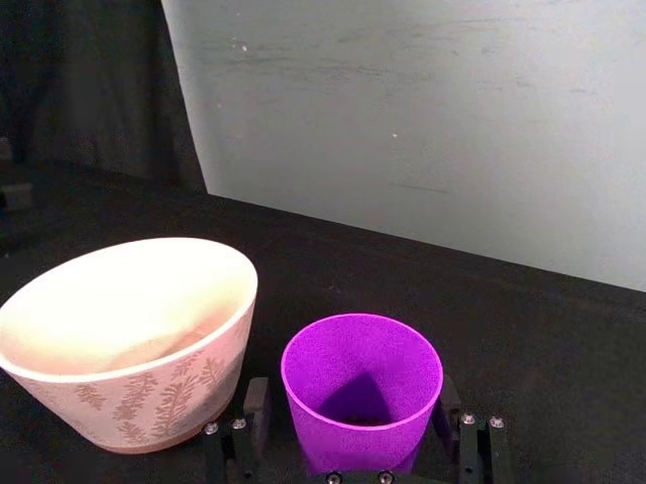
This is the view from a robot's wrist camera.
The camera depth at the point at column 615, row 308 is 12.5 in.
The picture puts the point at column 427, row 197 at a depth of 28.3 in.
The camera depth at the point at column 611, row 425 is 9.1 in.
